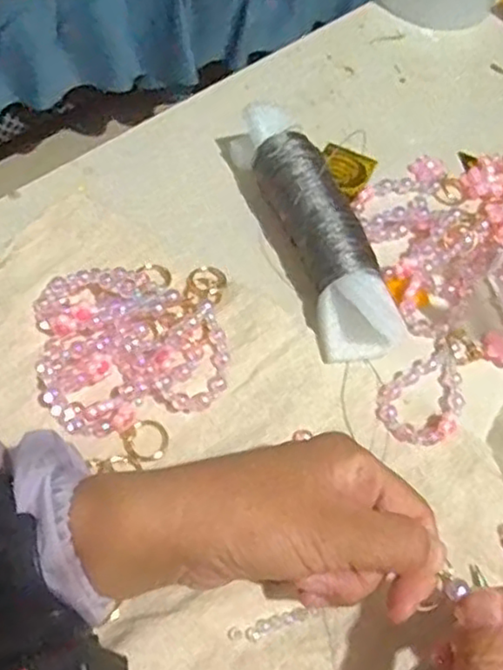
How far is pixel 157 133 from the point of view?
488 mm

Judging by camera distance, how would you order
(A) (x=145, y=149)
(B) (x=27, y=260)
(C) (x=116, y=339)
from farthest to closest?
1. (A) (x=145, y=149)
2. (B) (x=27, y=260)
3. (C) (x=116, y=339)

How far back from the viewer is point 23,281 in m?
0.410

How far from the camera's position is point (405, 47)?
553 millimetres

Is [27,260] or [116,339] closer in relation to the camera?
[116,339]

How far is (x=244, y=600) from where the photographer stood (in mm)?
323

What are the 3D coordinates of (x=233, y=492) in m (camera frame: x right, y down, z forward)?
(-0.007, 0.061, 0.266)

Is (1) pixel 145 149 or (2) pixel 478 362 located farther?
(1) pixel 145 149

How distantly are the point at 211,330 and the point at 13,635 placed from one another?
0.192 m

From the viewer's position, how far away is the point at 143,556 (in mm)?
264

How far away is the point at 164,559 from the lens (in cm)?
26.5

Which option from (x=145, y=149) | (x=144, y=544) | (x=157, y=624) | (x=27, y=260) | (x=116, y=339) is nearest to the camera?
(x=144, y=544)

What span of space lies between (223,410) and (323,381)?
2.37 inches

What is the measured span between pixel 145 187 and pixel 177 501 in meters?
0.255

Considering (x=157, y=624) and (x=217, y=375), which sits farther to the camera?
(x=217, y=375)

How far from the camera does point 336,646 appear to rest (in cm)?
32.0

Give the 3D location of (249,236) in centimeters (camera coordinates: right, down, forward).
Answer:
(-0.1, -6.4, 44.9)

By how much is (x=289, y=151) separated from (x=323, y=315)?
4.23 inches

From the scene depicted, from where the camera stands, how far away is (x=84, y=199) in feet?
1.454

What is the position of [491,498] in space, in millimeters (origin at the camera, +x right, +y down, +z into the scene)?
(129, 88, 364)

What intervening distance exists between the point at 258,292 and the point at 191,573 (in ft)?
0.623

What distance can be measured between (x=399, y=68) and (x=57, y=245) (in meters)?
0.306

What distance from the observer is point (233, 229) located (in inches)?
17.62
